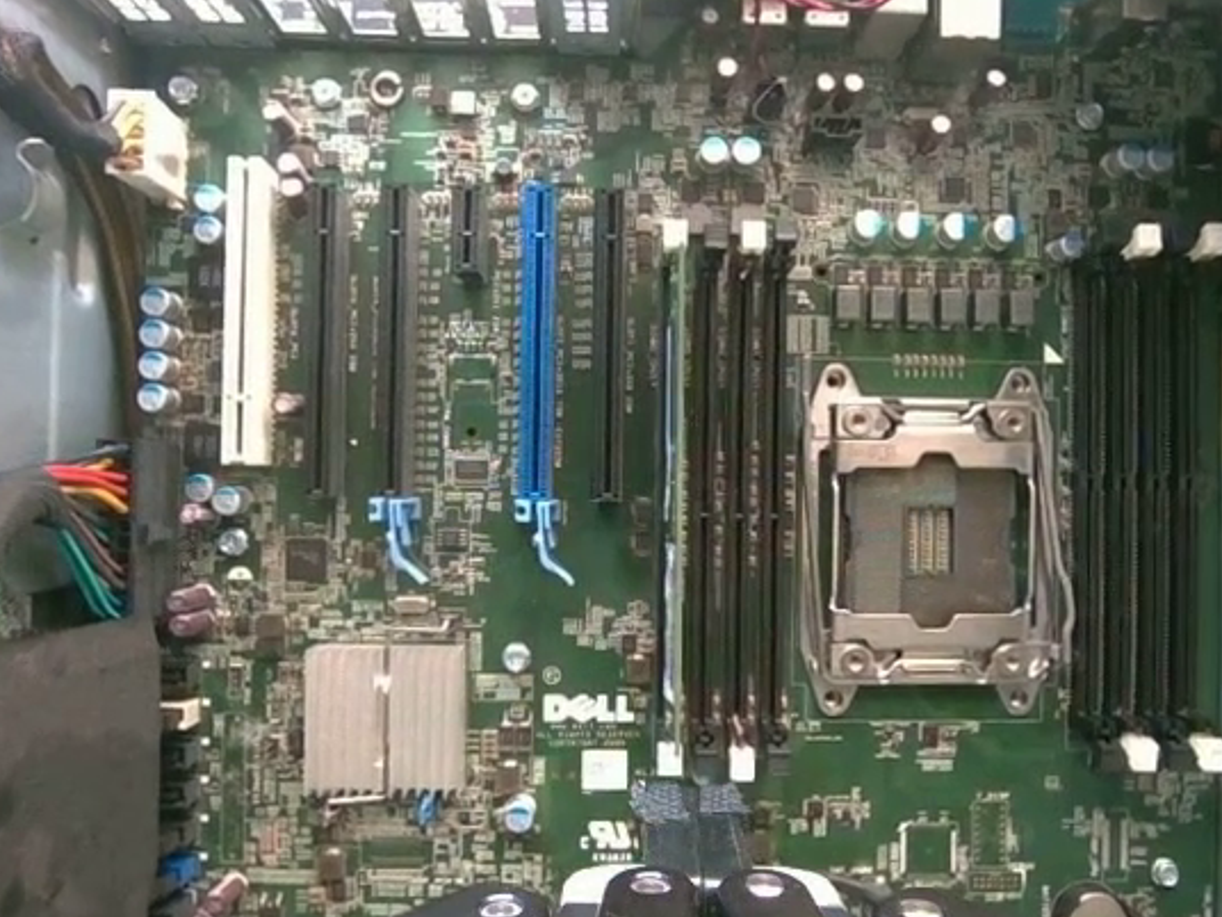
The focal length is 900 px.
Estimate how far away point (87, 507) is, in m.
0.231
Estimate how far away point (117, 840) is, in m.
0.218
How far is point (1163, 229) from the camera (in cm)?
25.8
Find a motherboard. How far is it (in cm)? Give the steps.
Location: (653, 420)
Endpoints: (184, 513), (1217, 496)
Apparent size = √((1217 - 184)² + (513 - 496)²) = 1033 px
Physical size ≈ 30.6 cm
Depth = focal length × physical size / apparent size = 900 × 30.6 / 1033 = 26.7 cm
